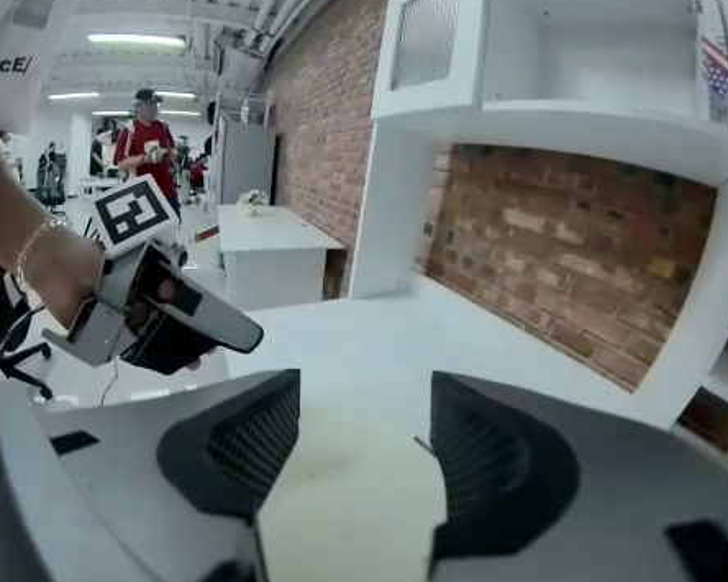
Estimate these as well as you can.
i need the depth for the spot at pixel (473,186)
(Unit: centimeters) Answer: 65.5cm
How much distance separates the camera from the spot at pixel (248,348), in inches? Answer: 7.5in
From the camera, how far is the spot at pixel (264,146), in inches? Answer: 80.8in
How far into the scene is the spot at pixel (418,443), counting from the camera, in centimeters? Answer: 33.1cm
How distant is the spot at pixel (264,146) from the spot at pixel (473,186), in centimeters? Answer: 220.3cm
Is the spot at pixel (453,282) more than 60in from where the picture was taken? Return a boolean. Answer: False
